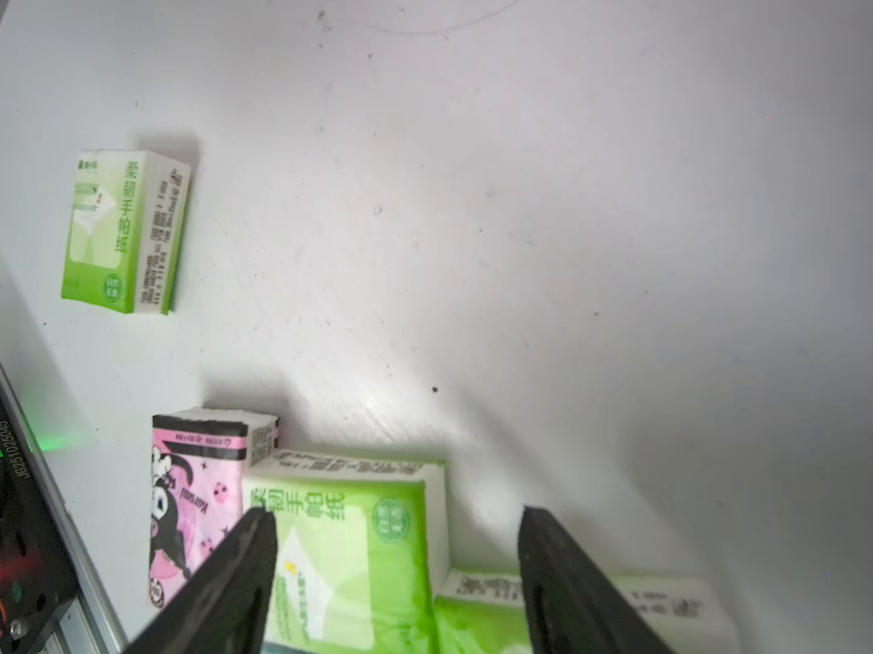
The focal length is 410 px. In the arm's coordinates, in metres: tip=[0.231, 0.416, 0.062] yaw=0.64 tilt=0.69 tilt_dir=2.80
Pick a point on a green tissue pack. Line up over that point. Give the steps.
Green tissue pack: pixel (130, 190)
Going straight down, the gripper lands at: (433, 486)
Offset right in the image ~ -0.138 m
Offset up in the image ~ 0.104 m
Image right, in the arm's axes = (cos(yaw), sin(yaw)) = (cos(0.64), sin(0.64)) = (0.802, 0.597)
Image up, in the arm's axes = (-sin(yaw), cos(yaw)) = (-0.597, 0.802)
Move = offset right * image right + offset up * image up = -0.138 * (0.802, 0.597) + 0.104 * (-0.597, 0.802) = (-0.173, 0.001) m
New position = tip + move = (0.231, 0.416) + (-0.173, 0.001) = (0.058, 0.417) m
Length of the move = sqrt((-0.173)**2 + 0.001**2) = 0.173 m
Lined up already (within 0.02 m)? 0.173 >= 0.02, so no
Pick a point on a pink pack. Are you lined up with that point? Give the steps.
Pink pack: pixel (207, 444)
Going straight down, the gripper lands at: (433, 486)
Offset right in the image ~ -0.086 m
Offset up in the image ~ 0.004 m
Image right, in the arm's axes = (cos(yaw), sin(yaw)) = (cos(0.64), sin(0.64)) = (0.802, 0.597)
Image up, in the arm's axes = (-sin(yaw), cos(yaw)) = (-0.597, 0.802)
Move = offset right * image right + offset up * image up = -0.086 * (0.802, 0.597) + 0.004 * (-0.597, 0.802) = (-0.071, -0.048) m
New position = tip + move = (0.231, 0.416) + (-0.071, -0.048) = (0.160, 0.368) m
Length of the move = sqrt((-0.071)**2 + (-0.048)**2) = 0.086 m
Lined up (within 0.02 m)? 0.086 >= 0.02, so no
